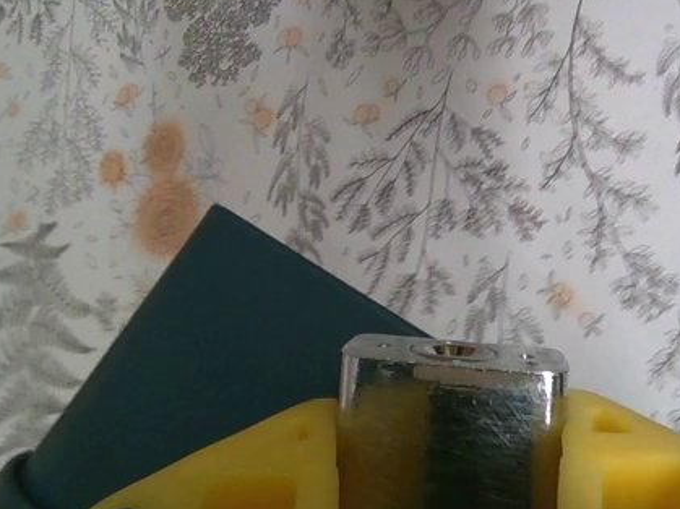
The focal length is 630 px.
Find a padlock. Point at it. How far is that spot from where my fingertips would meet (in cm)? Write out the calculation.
Where the fingertips would meet: pixel (444, 433), depth ≈ 9.4 cm
Padlock: pixel (451, 412), depth ≈ 7.7 cm
Ahead = object depth - fingertip depth = 7.7 - 9.4 = -1.7 cm
Right of the fingertips ≈ 0.1 cm
Down from the fingertips ≈ -0.9 cm
Total distance = sqrt(ahead^2 + right^2 + down^2) = sqrt((-1.7)^2 + 0.1^2 + (-0.9)^2) = 1.9 cm
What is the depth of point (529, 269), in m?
0.269
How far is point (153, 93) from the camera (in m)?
0.373
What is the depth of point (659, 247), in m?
0.252
